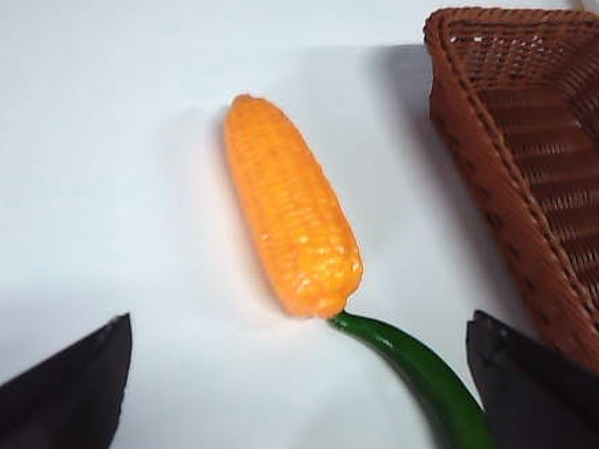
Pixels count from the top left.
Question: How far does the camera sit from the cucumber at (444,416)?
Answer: 12.1 in.

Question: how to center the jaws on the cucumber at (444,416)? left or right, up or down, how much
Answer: Right: 2.8 in / down: 5.2 in.

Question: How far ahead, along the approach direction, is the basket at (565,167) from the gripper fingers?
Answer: 12.2 in.

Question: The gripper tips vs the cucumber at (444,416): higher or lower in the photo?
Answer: Higher.

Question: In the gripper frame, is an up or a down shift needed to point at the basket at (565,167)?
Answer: Down.

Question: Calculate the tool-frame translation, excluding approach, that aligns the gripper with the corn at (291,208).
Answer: Left: 0.2 in / down: 1.4 in.

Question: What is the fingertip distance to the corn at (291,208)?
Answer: 7.0 in.

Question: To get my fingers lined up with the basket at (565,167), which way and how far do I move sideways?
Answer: Right: 7.4 in.

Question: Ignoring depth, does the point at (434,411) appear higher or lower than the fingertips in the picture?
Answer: Lower.

